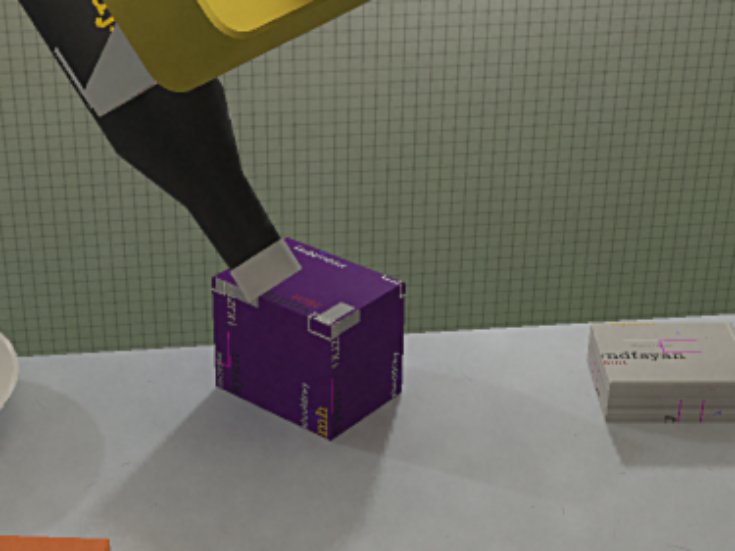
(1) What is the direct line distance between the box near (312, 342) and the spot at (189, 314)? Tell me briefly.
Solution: Just about 52.3 cm.
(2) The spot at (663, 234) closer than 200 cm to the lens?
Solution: yes
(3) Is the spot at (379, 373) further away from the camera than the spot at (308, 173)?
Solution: no
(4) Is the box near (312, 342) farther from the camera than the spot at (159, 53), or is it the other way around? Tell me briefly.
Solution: I'd go with the box near (312, 342).
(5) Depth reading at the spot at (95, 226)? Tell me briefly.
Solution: About 128.7 cm.
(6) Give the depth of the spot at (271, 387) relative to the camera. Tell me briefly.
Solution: 87.3 cm or so.
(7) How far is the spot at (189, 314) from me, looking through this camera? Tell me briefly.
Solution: It's 134.2 cm away.
